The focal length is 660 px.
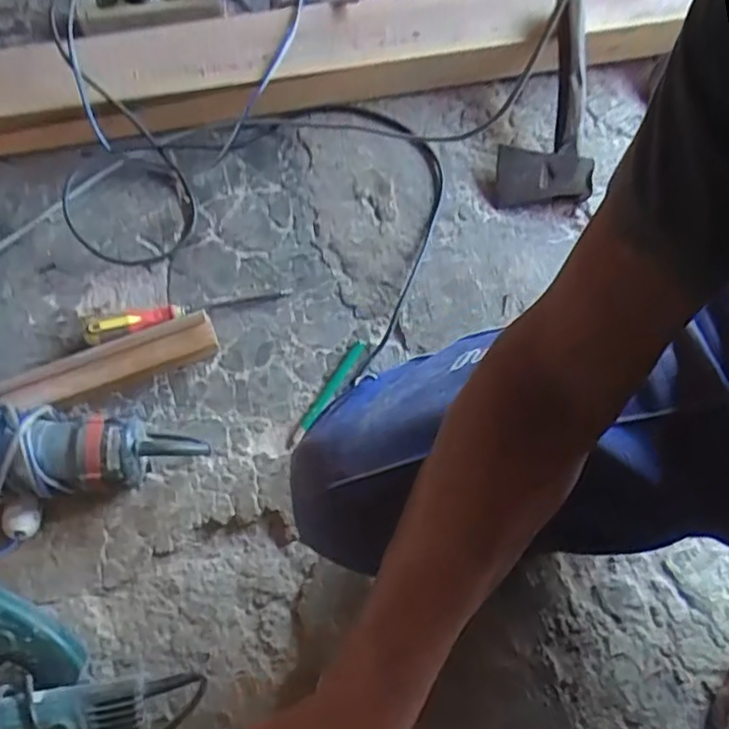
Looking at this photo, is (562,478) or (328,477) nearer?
(562,478)

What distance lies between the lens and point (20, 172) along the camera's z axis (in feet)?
2.654

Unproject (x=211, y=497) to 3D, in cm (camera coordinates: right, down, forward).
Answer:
(-15.9, 13.9, 68.7)

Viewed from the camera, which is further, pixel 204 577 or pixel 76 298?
pixel 76 298

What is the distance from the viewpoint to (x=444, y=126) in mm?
898

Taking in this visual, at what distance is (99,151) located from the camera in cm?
82.2

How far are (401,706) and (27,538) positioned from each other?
444 mm

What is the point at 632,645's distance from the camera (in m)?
0.651

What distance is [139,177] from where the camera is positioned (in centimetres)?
83.8

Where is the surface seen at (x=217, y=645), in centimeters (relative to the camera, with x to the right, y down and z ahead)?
(-14.4, 27.5, 64.4)

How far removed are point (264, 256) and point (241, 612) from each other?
0.406 m

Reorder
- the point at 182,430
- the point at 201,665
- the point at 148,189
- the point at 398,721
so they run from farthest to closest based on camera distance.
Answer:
the point at 148,189, the point at 182,430, the point at 201,665, the point at 398,721

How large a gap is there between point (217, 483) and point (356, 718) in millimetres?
359

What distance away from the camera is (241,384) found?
2.448ft

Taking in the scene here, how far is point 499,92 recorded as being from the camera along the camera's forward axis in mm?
926

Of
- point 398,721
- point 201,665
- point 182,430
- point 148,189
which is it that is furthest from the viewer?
point 148,189

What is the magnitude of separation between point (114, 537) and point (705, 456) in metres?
0.542

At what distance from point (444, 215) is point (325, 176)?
16.5 centimetres

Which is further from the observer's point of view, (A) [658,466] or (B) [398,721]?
(A) [658,466]

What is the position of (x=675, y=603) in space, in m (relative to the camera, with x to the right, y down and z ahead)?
(0.307, 0.236, 0.668)

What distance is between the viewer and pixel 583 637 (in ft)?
2.134

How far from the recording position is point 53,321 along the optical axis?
0.760 metres

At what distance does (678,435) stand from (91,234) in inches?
26.52
